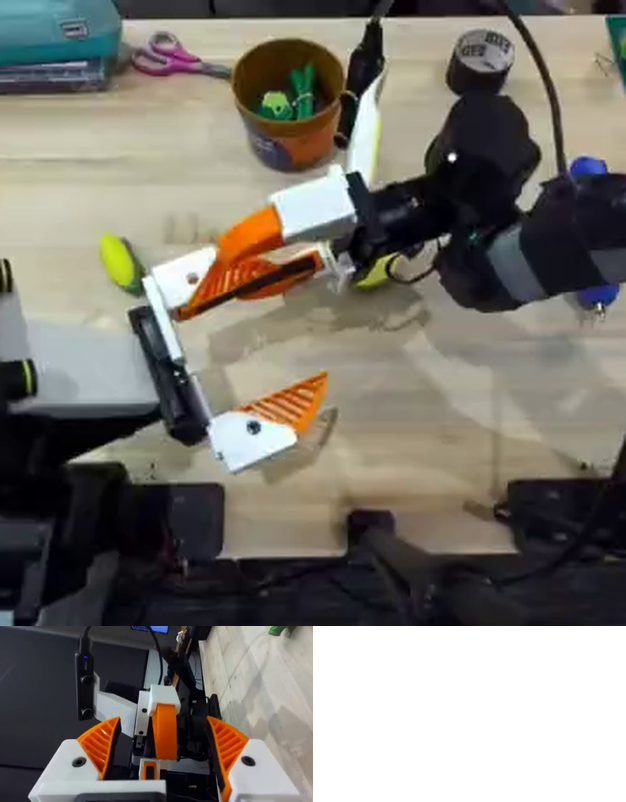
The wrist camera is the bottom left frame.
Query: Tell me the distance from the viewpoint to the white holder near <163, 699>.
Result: 0.203 meters.
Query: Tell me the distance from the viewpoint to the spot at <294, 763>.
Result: 0.214 meters.
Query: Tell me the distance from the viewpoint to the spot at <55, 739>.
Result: 2.248 meters.
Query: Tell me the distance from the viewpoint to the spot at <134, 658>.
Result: 3.460 meters.
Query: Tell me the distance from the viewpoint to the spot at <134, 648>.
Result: 3.602 meters.
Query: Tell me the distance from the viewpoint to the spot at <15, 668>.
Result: 2.767 meters.
